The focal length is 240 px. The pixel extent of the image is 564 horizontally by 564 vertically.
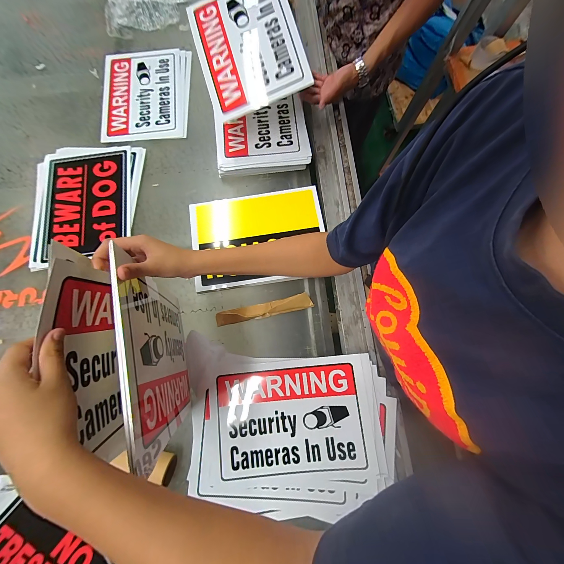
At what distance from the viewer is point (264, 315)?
60.6 centimetres

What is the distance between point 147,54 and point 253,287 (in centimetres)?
91.2

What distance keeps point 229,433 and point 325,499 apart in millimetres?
241

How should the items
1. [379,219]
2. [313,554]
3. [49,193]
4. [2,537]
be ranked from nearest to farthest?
[313,554] → [379,219] → [2,537] → [49,193]

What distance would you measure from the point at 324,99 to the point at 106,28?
85.7 centimetres

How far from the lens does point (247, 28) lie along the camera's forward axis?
0.600m

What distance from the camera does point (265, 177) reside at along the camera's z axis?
0.705 m

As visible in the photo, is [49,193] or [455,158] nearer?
[455,158]

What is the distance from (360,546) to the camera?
0.181 metres

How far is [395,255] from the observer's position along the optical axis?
0.891 feet

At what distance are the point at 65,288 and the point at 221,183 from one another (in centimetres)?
52.7

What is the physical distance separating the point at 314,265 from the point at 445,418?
26.4 centimetres

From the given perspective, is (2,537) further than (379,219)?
Yes

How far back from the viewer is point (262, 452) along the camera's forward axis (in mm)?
529

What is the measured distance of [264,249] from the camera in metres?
0.411

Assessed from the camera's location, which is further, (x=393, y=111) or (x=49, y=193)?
(x=393, y=111)

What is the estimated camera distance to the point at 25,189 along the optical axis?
72.0 centimetres

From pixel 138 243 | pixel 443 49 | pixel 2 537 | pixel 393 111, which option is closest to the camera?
pixel 138 243

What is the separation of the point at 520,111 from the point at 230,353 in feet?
1.934

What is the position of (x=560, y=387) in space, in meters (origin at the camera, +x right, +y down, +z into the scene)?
(0.158, 0.060, 0.136)

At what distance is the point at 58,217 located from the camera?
678 mm

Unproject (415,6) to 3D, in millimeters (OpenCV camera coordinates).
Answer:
(297, -615, 533)

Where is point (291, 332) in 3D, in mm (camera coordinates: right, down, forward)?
(25, 127, 604)
